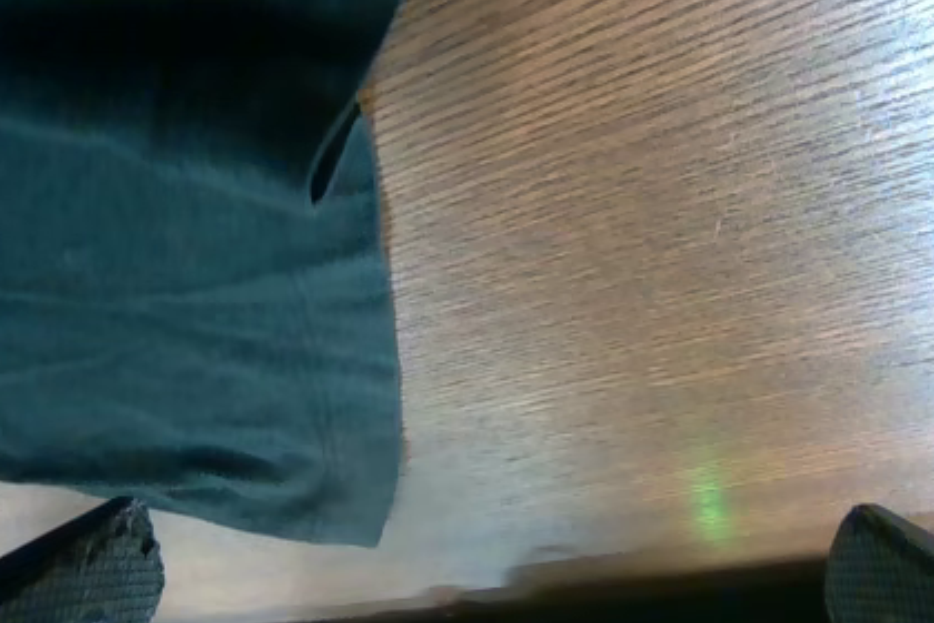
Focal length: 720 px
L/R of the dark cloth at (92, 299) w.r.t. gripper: Left.
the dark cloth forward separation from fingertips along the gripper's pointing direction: 10 centimeters.
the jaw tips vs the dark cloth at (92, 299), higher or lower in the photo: Lower.
